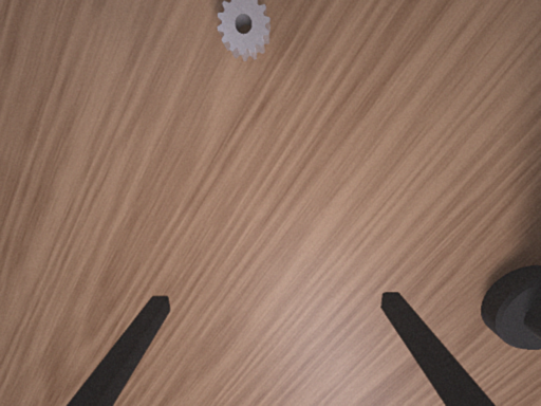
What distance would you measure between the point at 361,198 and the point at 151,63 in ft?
0.708

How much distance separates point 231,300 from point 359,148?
0.203 meters

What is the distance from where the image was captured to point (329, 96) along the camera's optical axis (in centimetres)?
18.8

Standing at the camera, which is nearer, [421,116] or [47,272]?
[421,116]

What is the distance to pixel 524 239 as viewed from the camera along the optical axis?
21.9cm

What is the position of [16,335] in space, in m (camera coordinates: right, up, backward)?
(-0.302, -0.158, -0.267)

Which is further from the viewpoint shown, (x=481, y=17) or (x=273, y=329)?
(x=273, y=329)

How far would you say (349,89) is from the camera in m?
0.186

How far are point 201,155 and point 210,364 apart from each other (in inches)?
9.79

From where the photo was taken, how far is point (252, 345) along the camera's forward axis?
0.263m

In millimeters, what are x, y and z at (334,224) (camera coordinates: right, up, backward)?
(63, -21, -219)

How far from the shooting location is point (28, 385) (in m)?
0.289

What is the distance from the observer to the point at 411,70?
0.181 meters

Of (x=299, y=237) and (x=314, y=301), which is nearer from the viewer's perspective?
(x=299, y=237)

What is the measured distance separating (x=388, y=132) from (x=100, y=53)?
0.248 metres

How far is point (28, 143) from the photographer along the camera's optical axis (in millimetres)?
204

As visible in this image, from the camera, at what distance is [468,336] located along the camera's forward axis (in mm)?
253
